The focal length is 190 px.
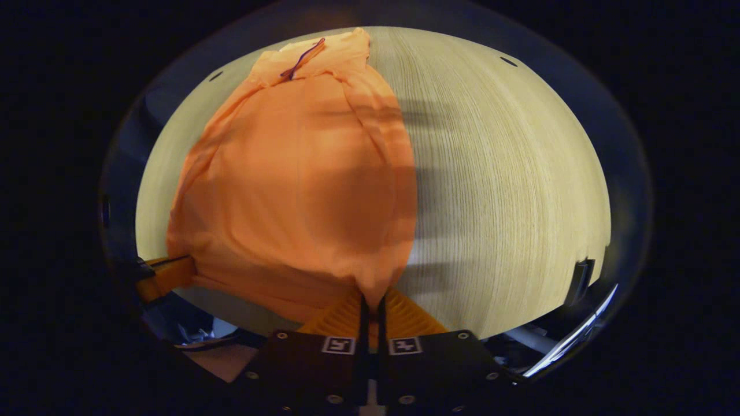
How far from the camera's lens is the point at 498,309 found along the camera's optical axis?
0.418 ft

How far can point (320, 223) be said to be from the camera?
143 mm

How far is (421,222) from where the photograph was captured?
14.6 centimetres

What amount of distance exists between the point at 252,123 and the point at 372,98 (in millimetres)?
143

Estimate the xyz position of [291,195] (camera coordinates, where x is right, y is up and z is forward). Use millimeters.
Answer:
(-68, 17, 149)

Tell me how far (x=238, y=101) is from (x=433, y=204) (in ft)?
0.954

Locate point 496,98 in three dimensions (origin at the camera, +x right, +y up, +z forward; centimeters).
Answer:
(18.1, 18.6, 16.8)

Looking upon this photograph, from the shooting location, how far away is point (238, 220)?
147 millimetres

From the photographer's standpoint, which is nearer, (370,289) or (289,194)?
(370,289)

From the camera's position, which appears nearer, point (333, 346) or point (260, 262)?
point (333, 346)

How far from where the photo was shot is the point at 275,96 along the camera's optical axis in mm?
170

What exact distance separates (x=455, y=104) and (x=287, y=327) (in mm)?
332

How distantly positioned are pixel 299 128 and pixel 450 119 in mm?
157

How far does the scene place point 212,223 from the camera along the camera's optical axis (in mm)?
146

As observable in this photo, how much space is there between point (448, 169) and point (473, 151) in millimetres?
41

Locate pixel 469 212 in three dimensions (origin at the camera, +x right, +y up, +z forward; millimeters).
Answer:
(85, 0, 145)

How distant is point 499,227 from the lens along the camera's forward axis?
14.1 centimetres

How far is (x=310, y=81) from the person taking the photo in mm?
171

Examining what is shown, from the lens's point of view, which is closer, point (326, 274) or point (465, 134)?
point (326, 274)

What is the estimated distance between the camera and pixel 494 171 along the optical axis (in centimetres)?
14.9

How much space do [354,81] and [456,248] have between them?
231 mm
